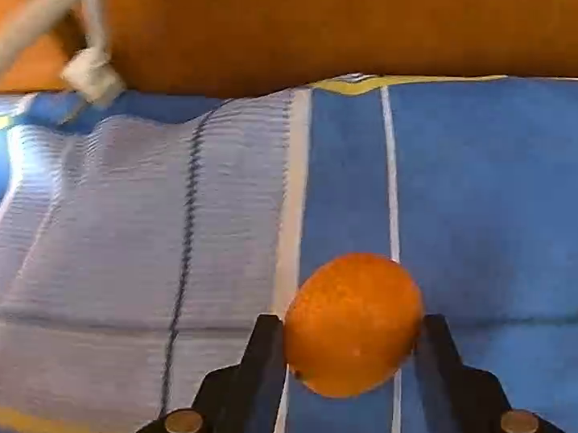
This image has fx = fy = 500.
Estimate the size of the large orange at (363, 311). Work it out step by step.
Physical span: about 3.8 cm
Edge pixels: (300, 378), (404, 270)
Span in the image = sqrt((404 - 300)^2 + (378 - 270)^2) = 150 px
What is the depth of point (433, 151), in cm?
18.7
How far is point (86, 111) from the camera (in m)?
0.23
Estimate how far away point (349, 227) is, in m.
0.18
